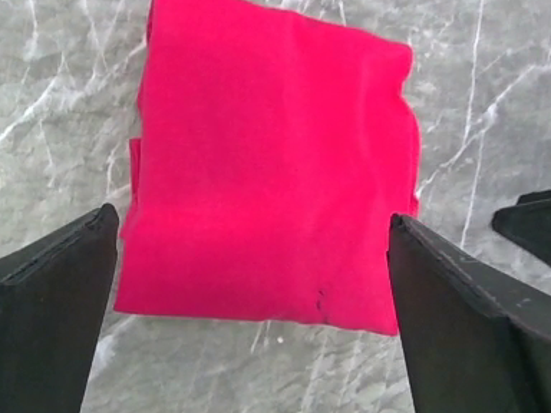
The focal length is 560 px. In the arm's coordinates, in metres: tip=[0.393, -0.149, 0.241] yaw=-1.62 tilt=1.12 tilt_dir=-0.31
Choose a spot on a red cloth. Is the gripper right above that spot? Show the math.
Red cloth: at (277, 149)
Spot straight below the gripper: (96, 238)
Gap right in the picture ≈ 0.105 m
Gap up in the picture ≈ 0.060 m
Picture right, in the arm's axes = (cos(yaw), sin(yaw)) = (cos(-1.62), sin(-1.62)) = (-0.049, -0.999)
Picture up, in the arm's axes = (-sin(yaw), cos(yaw)) = (0.999, -0.049)
Move = gap right * picture right + gap up * picture up = 0.105 * (-0.049, -0.999) + 0.060 * (0.999, -0.049) = (0.055, -0.108) m
Target = tip + move = (0.393, -0.149) + (0.055, -0.108) = (0.448, -0.257) m
Distance to move = sqrt(0.055^2 + (-0.108)^2) = 0.121 m
Lined up (within 0.02 m)? 0.121 >= 0.02, so no
